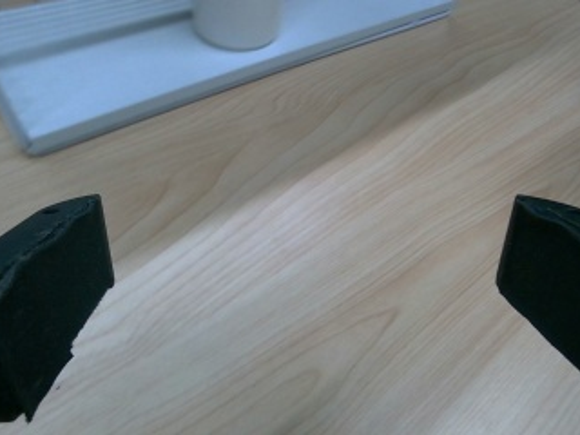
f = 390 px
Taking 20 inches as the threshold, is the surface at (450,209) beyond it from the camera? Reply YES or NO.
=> NO.
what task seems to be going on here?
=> not clear, nothing's being handled yet
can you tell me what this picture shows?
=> two black gripper fingers are spread apart over a light wood surface, with a pale bluish-white plate and the bottom of a white round object on it at the top.
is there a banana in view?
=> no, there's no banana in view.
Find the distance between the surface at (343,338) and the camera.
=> 7 inches.
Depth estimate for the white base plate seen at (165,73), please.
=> 10 inches.
